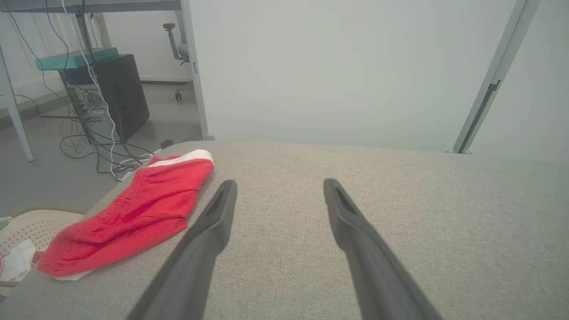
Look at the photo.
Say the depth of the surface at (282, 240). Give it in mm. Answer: ~284 mm
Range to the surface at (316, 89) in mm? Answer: ~757 mm
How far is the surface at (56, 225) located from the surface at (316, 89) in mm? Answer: ~953 mm
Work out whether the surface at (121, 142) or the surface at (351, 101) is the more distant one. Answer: the surface at (121, 142)
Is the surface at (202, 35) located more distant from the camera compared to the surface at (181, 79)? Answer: no
